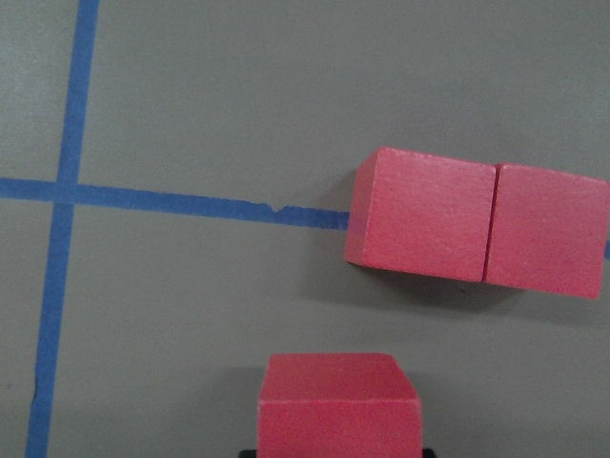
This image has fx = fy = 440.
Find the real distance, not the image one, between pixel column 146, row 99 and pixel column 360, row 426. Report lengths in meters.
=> Roughly 0.181 meters.
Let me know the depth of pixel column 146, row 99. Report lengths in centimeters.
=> 22.3 centimeters, roughly.
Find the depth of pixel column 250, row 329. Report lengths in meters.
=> It's about 0.224 meters away.
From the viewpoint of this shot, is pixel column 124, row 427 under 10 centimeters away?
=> no
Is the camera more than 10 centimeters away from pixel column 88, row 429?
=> yes
